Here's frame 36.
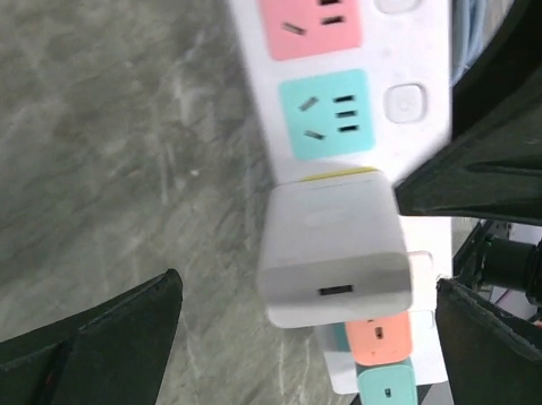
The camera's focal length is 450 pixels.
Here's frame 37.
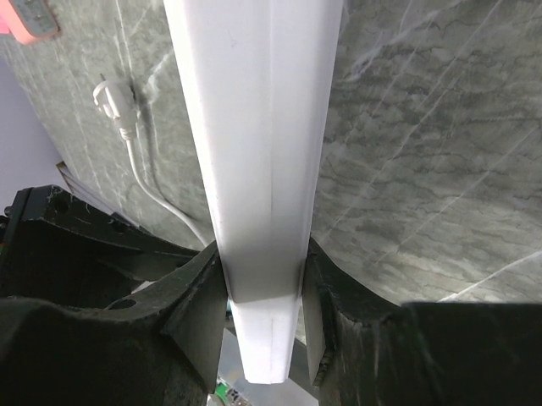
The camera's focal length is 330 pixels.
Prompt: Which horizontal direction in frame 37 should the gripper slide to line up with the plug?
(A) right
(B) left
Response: B

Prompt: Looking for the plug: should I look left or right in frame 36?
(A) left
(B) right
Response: B

